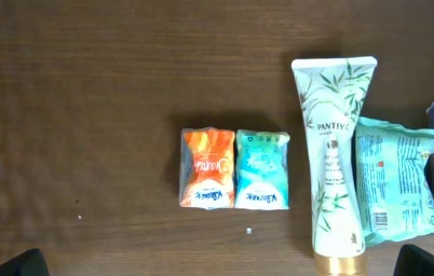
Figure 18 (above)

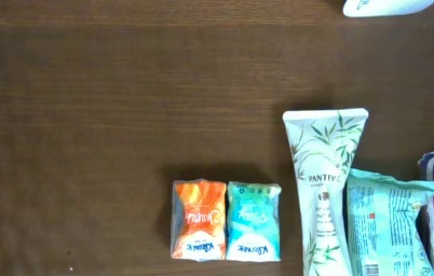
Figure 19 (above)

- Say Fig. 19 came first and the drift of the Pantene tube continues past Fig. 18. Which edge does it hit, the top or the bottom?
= the top
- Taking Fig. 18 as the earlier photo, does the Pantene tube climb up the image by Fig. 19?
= no
